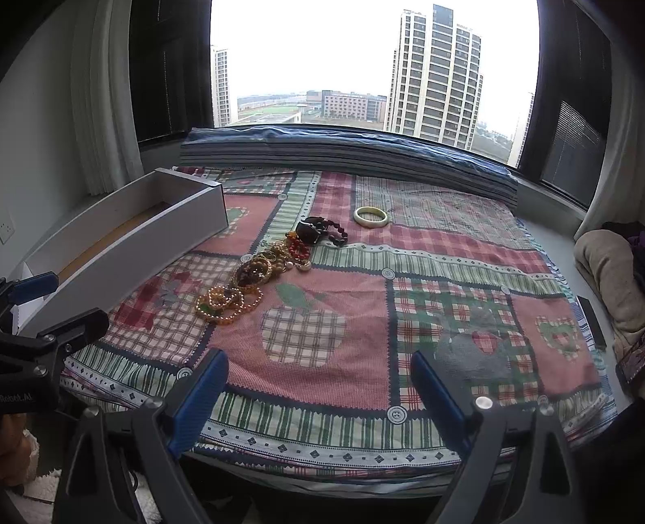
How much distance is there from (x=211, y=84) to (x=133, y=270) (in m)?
0.820

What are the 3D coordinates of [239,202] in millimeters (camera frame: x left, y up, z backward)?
(206, 151, -593)

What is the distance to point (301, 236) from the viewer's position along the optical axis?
0.467 m

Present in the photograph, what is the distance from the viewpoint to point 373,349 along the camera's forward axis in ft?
0.989

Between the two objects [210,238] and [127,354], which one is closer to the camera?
[127,354]

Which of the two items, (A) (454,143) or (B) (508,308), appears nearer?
(B) (508,308)

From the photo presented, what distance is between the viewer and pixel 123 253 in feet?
1.018

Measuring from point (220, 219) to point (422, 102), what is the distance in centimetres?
78.2

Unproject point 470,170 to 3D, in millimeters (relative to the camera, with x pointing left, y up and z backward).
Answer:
(-481, 306, -674)

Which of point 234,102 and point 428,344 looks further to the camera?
point 234,102

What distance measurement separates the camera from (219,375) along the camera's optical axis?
0.092 metres

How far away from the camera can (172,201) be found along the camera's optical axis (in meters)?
0.572

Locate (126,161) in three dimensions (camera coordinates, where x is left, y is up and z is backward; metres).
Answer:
(0.791, 0.427, -0.724)

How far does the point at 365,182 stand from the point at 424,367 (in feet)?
2.218

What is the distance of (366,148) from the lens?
70.3 centimetres

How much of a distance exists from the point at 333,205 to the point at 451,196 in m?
0.378

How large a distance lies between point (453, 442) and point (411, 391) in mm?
229

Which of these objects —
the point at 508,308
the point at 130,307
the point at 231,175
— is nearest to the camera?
the point at 130,307

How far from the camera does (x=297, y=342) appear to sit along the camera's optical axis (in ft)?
1.004

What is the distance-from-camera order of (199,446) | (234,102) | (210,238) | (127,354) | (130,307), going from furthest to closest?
(234,102), (210,238), (130,307), (127,354), (199,446)

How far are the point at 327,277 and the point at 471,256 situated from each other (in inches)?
12.43

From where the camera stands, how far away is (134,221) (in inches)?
20.82

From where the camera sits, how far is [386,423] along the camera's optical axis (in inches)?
8.81
